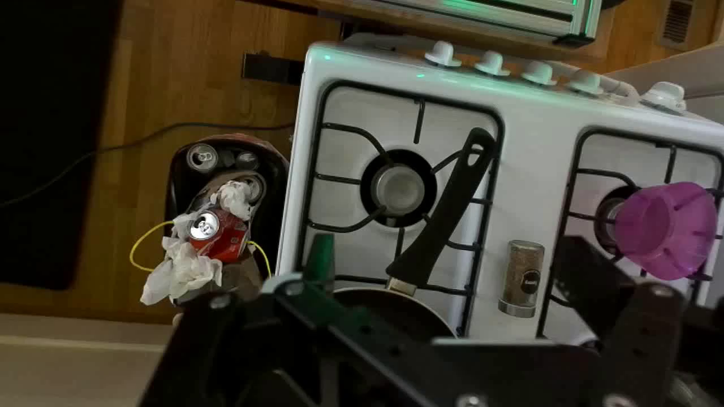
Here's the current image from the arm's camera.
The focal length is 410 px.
Input: What would a ruler say the spice jar is, lengthwise?
(A) 2 in (B) 4 in
Output: (B)
Input: Does the spice jar have a width larger than 0.7 in?
(A) Yes (B) No
Output: (A)
Input: Determine whether the spice jar or the bin is closer to the camera.
(A) the spice jar (B) the bin
Output: (A)
Input: Distance between the bin seen at [227, 149] and the spice jar seen at [522, 278] please
(A) 14 in (B) 48 in (C) 26 in
Output: (C)
